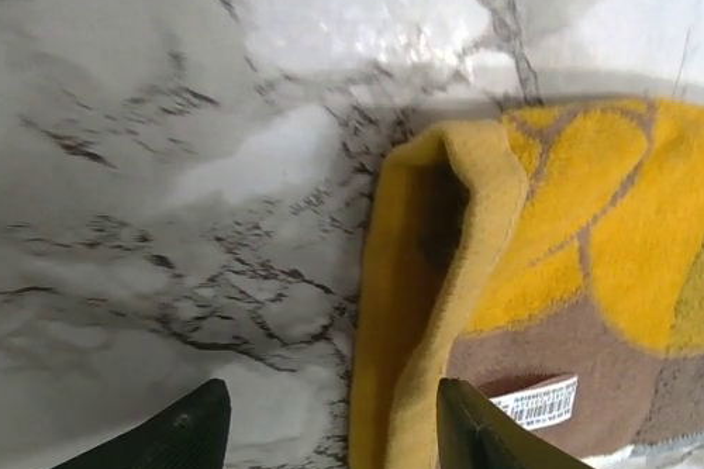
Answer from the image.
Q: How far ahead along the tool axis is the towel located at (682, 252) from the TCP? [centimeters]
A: about 5.7 cm
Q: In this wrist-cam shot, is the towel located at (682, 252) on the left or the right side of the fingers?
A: right
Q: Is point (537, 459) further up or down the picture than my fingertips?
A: down
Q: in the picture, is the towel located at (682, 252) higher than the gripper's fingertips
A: yes
